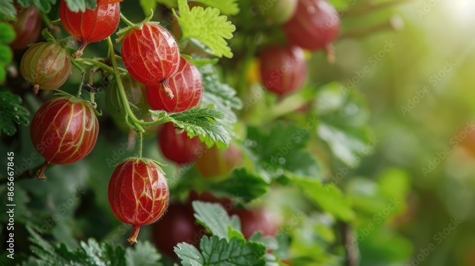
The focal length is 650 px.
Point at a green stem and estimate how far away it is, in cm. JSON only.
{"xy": [123, 96], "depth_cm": 19.3}
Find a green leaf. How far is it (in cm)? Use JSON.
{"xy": [343, 122], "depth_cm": 32.4}
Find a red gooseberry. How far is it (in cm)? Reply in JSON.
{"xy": [137, 194], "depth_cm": 19.1}
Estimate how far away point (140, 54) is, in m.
0.19
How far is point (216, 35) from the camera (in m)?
0.21
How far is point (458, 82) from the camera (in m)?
0.45
